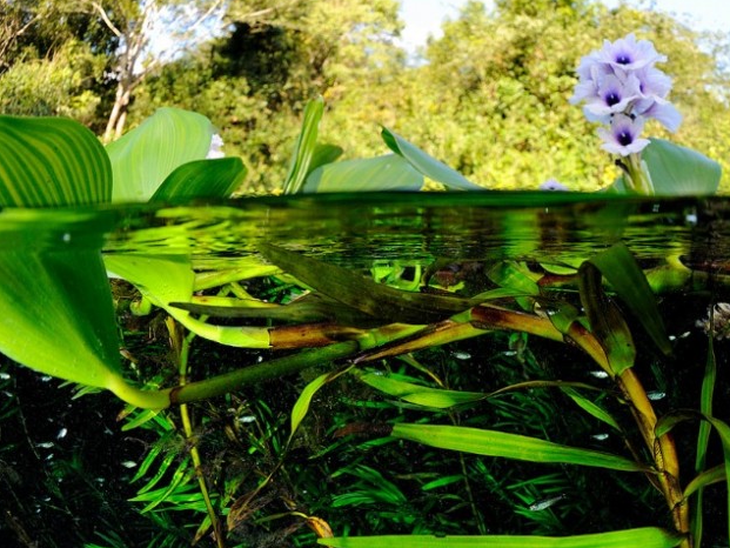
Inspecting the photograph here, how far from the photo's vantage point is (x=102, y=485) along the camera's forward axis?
364mm

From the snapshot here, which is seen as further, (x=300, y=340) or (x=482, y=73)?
(x=482, y=73)

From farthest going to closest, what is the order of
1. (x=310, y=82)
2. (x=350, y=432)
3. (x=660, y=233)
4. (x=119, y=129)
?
1. (x=310, y=82)
2. (x=119, y=129)
3. (x=350, y=432)
4. (x=660, y=233)

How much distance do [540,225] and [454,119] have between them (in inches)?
264

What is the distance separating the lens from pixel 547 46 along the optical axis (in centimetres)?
690

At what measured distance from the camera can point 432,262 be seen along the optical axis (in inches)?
13.4

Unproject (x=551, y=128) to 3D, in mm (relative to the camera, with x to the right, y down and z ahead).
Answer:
(1312, -1020, 6565)

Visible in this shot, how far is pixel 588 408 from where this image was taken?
0.99ft

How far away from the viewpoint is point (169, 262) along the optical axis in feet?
1.03

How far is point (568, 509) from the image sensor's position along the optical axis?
32cm

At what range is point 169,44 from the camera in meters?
7.36

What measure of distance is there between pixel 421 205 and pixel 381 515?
0.45 ft

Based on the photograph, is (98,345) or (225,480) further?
(225,480)

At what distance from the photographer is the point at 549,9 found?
7.37 m

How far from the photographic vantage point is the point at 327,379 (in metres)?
0.31

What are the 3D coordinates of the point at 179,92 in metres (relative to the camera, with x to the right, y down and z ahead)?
(-1.38, -1.35, 7.18)

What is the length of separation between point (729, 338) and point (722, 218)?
80 millimetres

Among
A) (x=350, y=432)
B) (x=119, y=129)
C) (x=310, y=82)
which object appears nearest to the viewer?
(x=350, y=432)

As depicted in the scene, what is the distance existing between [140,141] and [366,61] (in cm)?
762

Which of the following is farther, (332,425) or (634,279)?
(332,425)

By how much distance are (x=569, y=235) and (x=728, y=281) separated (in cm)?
7

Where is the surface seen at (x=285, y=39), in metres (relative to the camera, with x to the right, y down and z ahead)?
(-0.65, -1.93, 7.89)

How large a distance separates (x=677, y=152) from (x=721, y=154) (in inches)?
254
